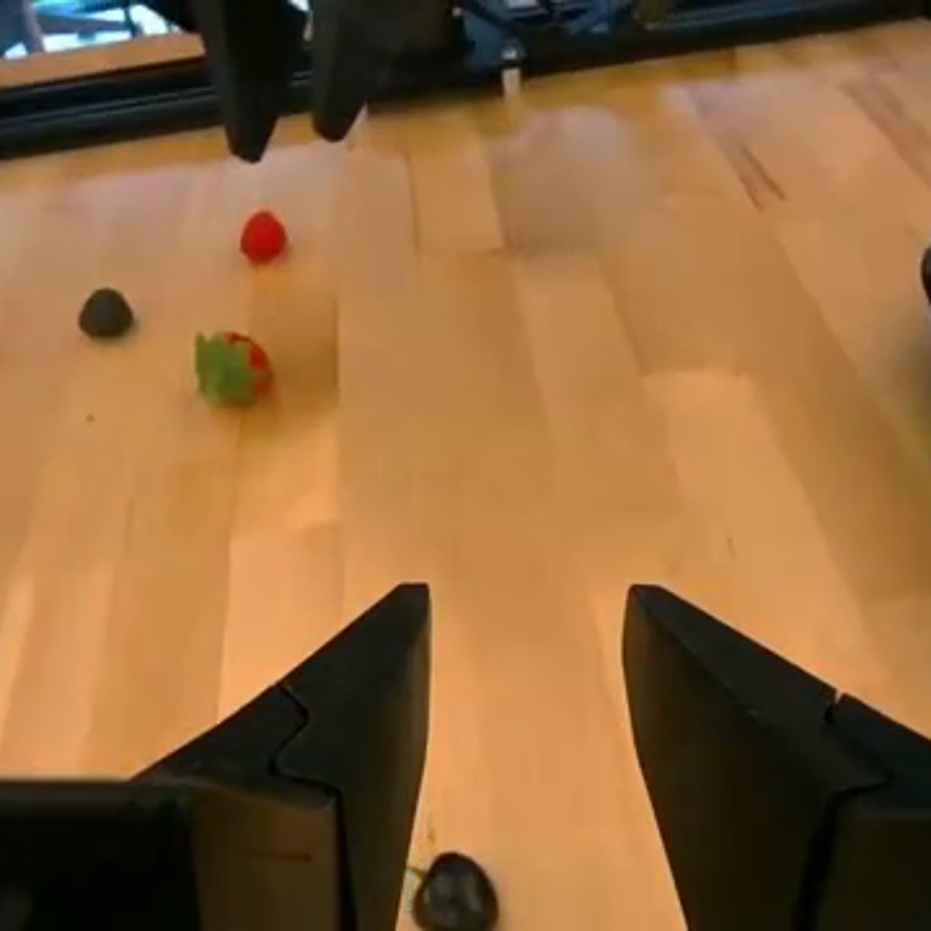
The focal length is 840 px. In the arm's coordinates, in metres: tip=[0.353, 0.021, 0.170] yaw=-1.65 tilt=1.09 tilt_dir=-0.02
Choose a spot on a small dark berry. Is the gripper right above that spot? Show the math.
Small dark berry: at (448, 890)
Going straight down, the gripper lands: below the picture
Gap right in the picture: about -0.033 m
Gap up in the picture: about 0.016 m
Picture right, in the arm's axes = (cos(yaw), sin(yaw)) = (cos(-1.65), sin(-1.65)) = (-0.079, -0.997)
Picture up, in the arm's axes = (-sin(yaw), cos(yaw)) = (0.997, -0.079)
Move = gap right * picture right + gap up * picture up = -0.033 * (-0.079, -0.997) + 0.016 * (0.997, -0.079) = (0.019, 0.032) m
New position = tip + move = (0.353, 0.021) + (0.019, 0.032) = (0.372, 0.053) m
Length of the move = sqrt(0.019^2 + 0.032^2) = 0.037 m
Lined up (within 0.02 m)? 0.037 >= 0.02, so no
